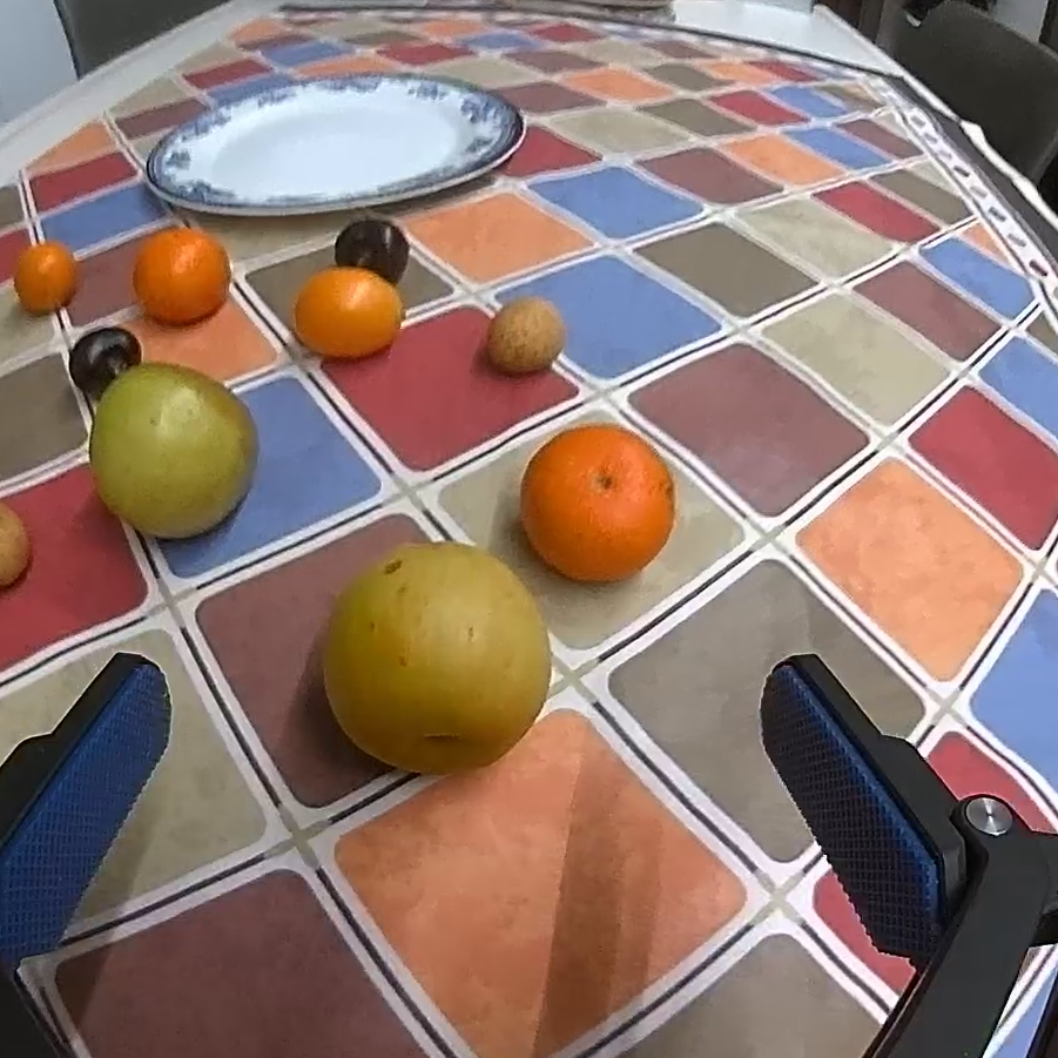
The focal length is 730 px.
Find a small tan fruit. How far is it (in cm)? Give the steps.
Position in the image: (529, 332)
Edges: (487, 335), (565, 335)
Size in pixels = 565 − 487 = 78 px
Real size ≈ 2.6 cm
Depth = focal length × real size ÷ size in pixels = 730 × 2.6 ÷ 78 = 24.3 cm
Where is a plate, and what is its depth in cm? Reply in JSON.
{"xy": [339, 142], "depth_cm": 39.8}
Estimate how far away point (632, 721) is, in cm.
16.3
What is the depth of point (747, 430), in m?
0.23
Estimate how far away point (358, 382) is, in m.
0.25
